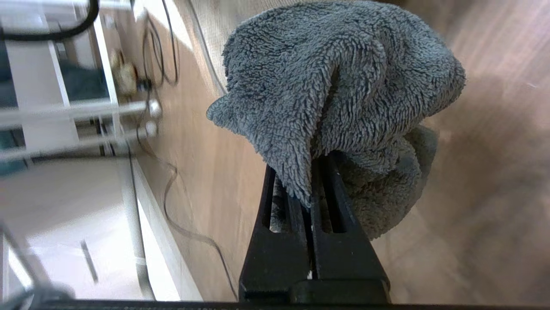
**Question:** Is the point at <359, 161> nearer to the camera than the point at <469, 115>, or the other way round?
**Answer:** I'd say the point at <359, 161>.

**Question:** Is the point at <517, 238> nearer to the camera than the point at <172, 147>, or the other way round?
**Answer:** I'd say the point at <517, 238>.

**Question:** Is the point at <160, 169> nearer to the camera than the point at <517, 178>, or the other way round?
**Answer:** I'd say the point at <517, 178>.

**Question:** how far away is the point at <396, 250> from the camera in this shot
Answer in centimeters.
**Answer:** Around 34.0 cm.

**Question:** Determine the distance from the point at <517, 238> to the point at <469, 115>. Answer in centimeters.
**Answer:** Somewhere around 11.4 cm.

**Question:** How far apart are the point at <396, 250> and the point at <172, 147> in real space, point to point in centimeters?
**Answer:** My estimate is 91.6 cm.

